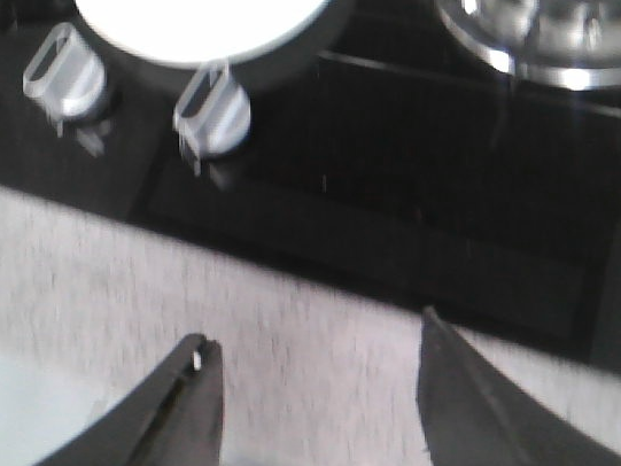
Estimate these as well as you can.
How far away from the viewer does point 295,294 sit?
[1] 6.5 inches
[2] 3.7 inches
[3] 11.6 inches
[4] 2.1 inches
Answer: 3
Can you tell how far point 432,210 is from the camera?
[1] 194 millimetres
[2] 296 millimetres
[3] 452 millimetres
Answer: 2
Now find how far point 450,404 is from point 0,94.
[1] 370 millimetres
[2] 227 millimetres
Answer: 1
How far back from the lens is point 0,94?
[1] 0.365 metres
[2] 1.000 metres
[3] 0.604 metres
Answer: 1
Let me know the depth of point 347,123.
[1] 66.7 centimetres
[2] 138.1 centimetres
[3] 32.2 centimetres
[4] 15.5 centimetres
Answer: 3
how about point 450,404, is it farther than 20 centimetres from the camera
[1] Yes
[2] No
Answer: 2
